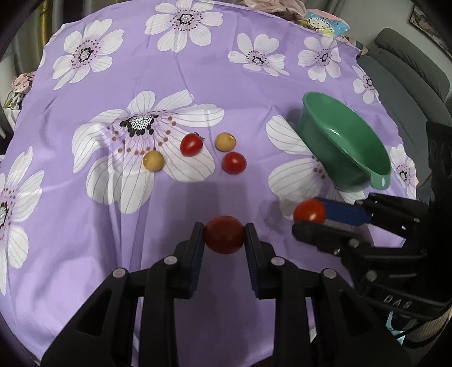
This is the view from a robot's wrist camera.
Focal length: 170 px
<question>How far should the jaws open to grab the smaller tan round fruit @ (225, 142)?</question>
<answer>Something like 0.028 m.</answer>
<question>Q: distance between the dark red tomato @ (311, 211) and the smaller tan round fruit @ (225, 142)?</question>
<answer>Roughly 0.144 m in a straight line.</answer>
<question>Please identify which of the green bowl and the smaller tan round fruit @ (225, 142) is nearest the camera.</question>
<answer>the smaller tan round fruit</answer>
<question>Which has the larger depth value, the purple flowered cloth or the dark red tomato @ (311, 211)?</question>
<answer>The purple flowered cloth is deeper.</answer>
